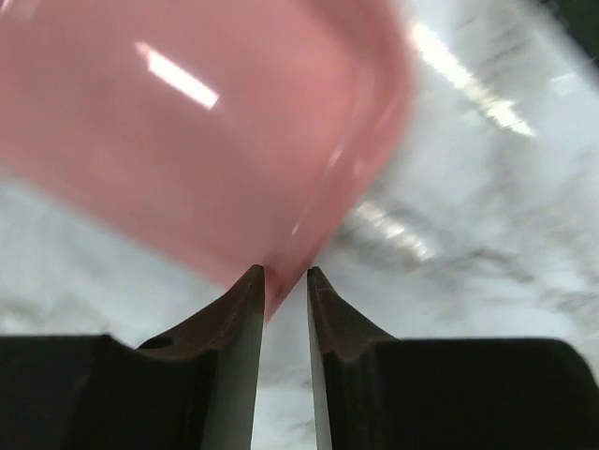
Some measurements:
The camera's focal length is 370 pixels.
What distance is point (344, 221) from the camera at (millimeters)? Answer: Estimated at 148 mm.
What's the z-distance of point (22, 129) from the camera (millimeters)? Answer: Looks like 137 mm.
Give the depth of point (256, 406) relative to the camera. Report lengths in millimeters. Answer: It's 187 mm away.
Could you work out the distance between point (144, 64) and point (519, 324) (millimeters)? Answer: About 188 mm, straight-line.
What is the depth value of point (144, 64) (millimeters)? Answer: I'd estimate 128 mm.
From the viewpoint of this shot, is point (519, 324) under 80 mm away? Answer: No.
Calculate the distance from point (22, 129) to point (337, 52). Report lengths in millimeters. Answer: It comes to 121 mm.
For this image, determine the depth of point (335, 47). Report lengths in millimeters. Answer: Point (335, 47) sits about 126 mm away.
